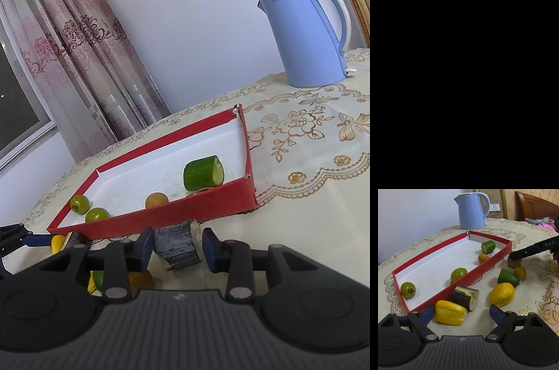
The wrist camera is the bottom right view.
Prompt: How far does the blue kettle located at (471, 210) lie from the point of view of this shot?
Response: I'd estimate 49.3 cm.

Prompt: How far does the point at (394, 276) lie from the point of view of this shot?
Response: I'd estimate 22.3 cm.

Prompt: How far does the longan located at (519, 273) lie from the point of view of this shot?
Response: I'd estimate 18.9 cm.

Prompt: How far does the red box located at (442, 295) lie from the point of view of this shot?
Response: I'd estimate 16.3 cm.

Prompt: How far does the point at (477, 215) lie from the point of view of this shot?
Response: I'd estimate 52.3 cm.

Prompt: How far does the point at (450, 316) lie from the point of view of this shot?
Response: I'd estimate 14.0 cm.

